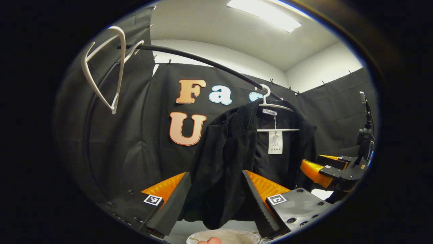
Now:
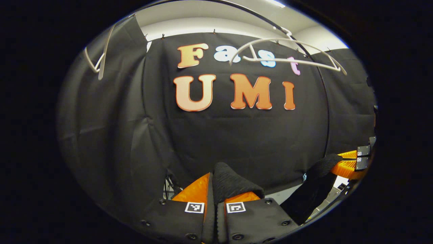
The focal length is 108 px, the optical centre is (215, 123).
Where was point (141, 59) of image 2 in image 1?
[146, 84]
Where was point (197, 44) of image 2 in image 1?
[196, 80]
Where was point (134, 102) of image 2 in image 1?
[134, 125]
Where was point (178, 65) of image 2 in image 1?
[176, 100]
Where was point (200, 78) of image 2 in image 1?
[193, 116]
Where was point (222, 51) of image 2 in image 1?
[216, 91]
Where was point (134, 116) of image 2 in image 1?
[131, 137]
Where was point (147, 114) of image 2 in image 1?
[143, 138]
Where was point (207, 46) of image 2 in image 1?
[204, 84]
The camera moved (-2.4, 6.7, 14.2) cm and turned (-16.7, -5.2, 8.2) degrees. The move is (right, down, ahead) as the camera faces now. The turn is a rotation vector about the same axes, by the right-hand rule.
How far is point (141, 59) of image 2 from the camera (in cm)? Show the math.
In image 1: (146, 84)
Lens distortion: too large to triangulate
Depth by eye ≈ 61.1 cm
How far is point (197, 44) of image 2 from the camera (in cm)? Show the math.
In image 1: (196, 80)
Lens distortion: too large to triangulate
Depth by eye ≈ 71.1 cm
